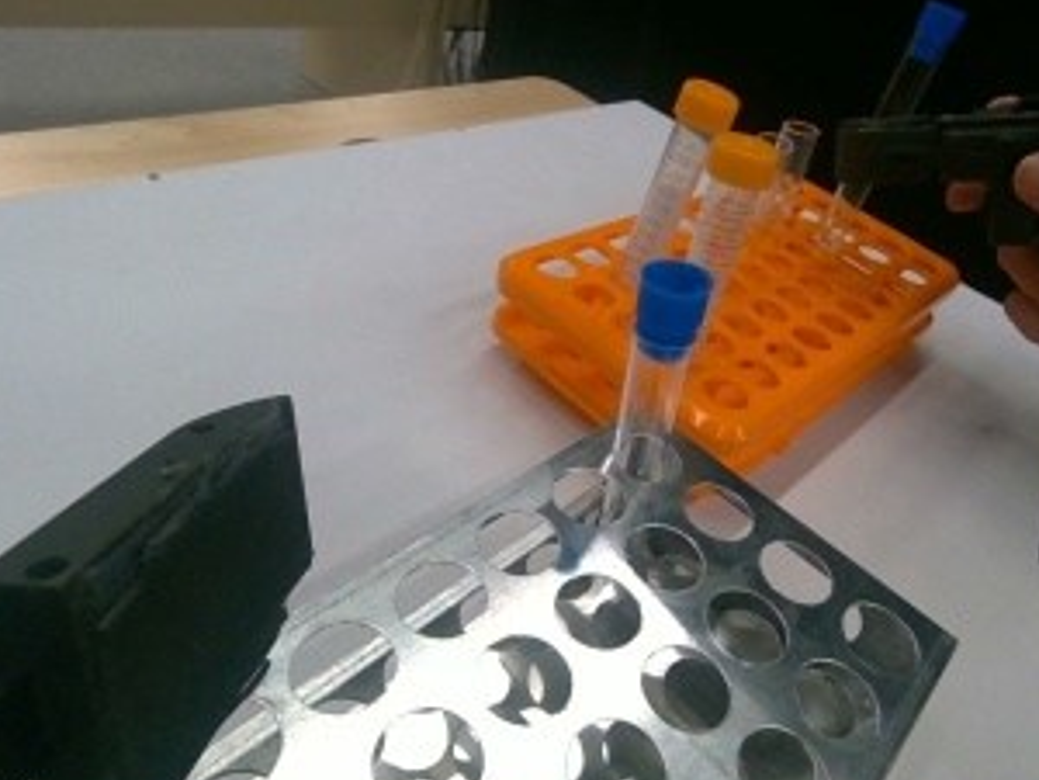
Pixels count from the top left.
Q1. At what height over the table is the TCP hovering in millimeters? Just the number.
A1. 130

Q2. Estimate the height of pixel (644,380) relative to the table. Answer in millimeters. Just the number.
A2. 100

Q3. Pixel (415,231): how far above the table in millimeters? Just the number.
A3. 0

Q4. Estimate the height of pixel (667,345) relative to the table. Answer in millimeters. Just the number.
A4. 111

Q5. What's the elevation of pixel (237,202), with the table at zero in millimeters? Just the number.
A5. 0

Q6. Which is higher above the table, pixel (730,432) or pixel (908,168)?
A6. pixel (908,168)

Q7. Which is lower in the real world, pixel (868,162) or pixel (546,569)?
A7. pixel (546,569)

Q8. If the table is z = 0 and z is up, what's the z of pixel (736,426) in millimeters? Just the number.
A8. 47

